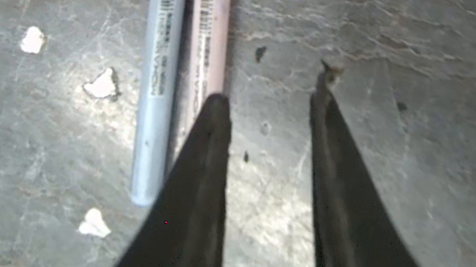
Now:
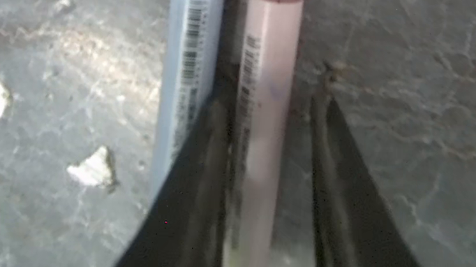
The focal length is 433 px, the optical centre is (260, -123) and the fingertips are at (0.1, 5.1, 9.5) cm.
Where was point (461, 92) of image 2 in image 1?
[351, 13]
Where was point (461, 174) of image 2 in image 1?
[354, 70]
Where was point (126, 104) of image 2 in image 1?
[125, 37]
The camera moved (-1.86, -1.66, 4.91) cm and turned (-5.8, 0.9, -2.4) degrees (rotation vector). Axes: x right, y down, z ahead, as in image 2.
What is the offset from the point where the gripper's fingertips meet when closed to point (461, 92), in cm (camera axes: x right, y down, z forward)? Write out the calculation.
In image 1: (351, 13)
Lens distortion: small
Without the rotation = (351, 13) rotated by (5.8, -0.9, 2.4) degrees = (337, -31)
Disparity in x = 337 - 461 = -124 px
Pixels from centre = 337 - 260 = 77 px
Depth = (focal length · move right - pixels from centre · move ahead) / disparity = (433 · (-1.86) - 77 · 4.91) / (-124) = (-805.38 - 378.07) / (-124) = -1183.45 / (-124) = 9.5 cm
Right of the camera ≈ 4.4 cm
Down from the camera ≈ 4.4 cm
Offset = (right, down, depth) - fingertips = (4.4, 4.4, 9.5) - (0.1, 5.1, 9.5) = (4.3, -0.7, 0.0) cm
If I closed now, would that point be between the fingertips? maybe
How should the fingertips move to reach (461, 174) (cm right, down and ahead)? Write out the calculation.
In image 1: (354, 70)
Lens distortion: small
Without the rotation = (354, 70) rotated by (5.8, -0.9, 2.4) degrees = (336, 22)
Disparity in y = 22 - 174 = -152 px
Pixels from centre = 22 - (-123) = 145 px
Depth = (focal length · move down - pixels from centre · move ahead) / disparity = (433 · (-1.66) - 145 · 4.91) / (-152) = (-718.78 - 711.95) / (-152) = -1430.73 / (-152) = 9.4 cm
Right of the camera ≈ 4.4 cm
Down from the camera ≈ 6.1 cm
Offset = (right, down, depth) - fingertips = (4.4, 6.1, 9.4) - (0.1, 5.1, 9.5) = (4.3, 1.0, -0.1) cm
If I closed now, would that point be between the fingertips? maybe
